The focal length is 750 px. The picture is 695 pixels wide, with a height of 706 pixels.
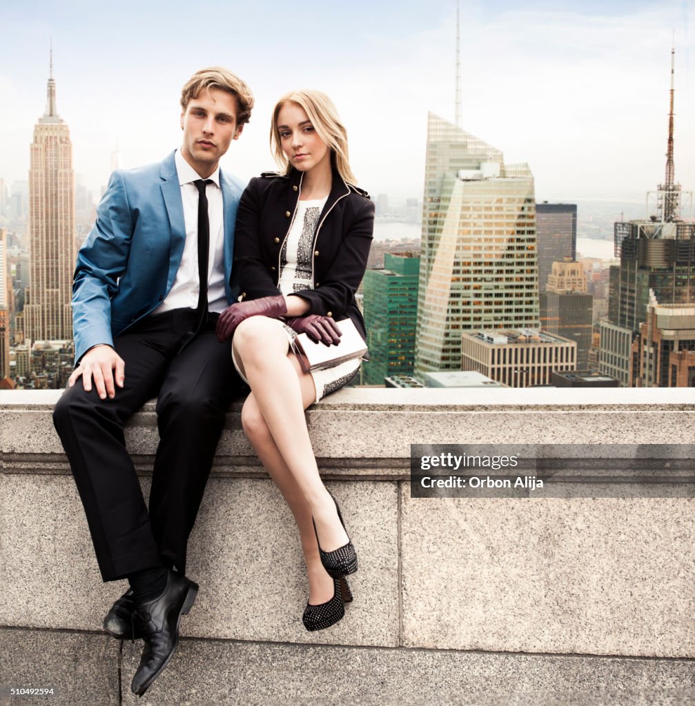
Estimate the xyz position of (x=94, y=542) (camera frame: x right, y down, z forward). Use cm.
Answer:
(-78, 58, 230)

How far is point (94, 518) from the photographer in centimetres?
230

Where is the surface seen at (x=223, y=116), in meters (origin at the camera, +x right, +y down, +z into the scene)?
(-0.48, -0.92, 2.91)

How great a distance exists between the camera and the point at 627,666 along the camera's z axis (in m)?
2.53

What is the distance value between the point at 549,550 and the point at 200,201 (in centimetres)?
182

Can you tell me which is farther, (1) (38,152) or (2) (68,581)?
(1) (38,152)

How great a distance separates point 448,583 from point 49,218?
208ft

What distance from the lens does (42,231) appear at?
2293 inches

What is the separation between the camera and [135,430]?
258 cm

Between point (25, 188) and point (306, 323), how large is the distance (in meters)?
68.4

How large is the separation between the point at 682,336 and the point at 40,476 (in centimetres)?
7379

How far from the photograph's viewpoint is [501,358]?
7225cm

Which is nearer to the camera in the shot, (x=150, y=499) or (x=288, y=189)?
(x=150, y=499)

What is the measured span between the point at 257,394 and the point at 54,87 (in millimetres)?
84728

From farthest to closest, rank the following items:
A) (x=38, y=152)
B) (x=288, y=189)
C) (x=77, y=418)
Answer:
(x=38, y=152), (x=288, y=189), (x=77, y=418)

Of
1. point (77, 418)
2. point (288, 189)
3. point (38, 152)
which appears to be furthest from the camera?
point (38, 152)

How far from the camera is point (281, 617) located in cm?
263

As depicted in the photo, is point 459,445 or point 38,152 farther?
point 38,152

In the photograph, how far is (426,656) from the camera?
8.42ft

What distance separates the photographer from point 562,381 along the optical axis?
223 feet

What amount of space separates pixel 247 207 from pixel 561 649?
1987 mm

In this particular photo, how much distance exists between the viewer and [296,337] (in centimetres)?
258

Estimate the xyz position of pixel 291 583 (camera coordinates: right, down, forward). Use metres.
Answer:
(-0.20, 0.81, 2.63)
